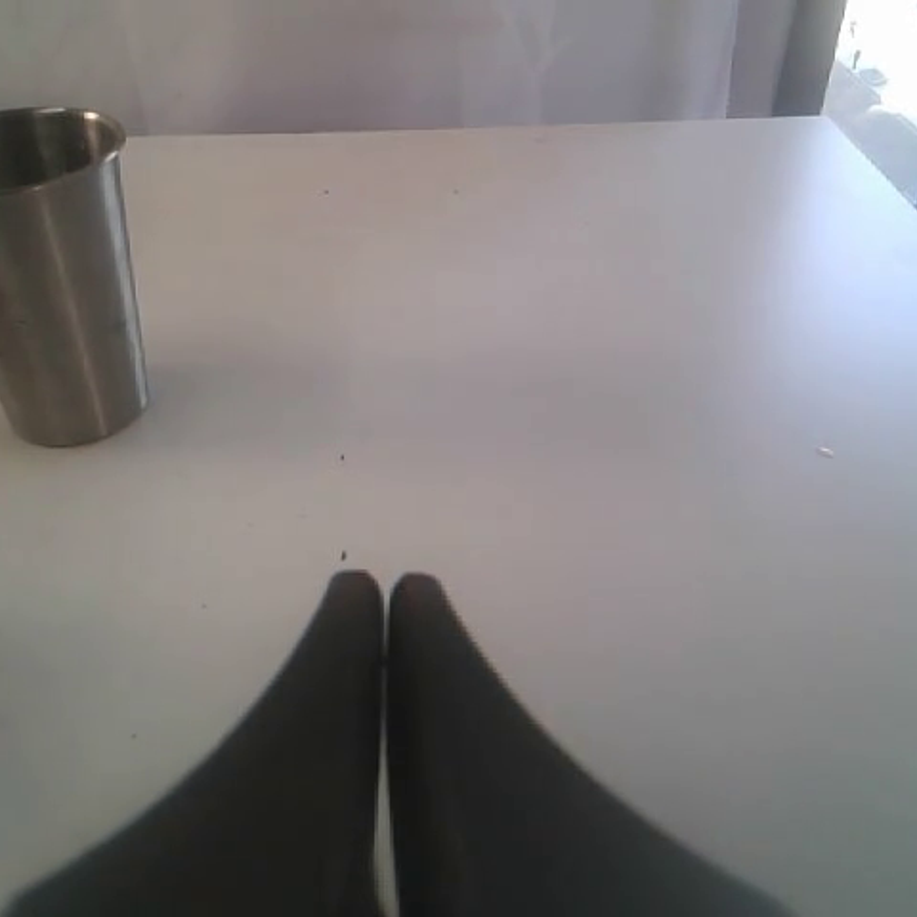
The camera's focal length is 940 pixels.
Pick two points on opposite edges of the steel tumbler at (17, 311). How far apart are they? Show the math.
True span ≈ 13.9 cm
Endpoints: (0, 111), (29, 440)
Apparent span = √((29 - 0)² + (440 - 111)²) = 330 px
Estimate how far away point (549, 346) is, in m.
0.467
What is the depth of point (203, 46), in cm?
73.1
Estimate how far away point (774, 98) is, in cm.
76.1
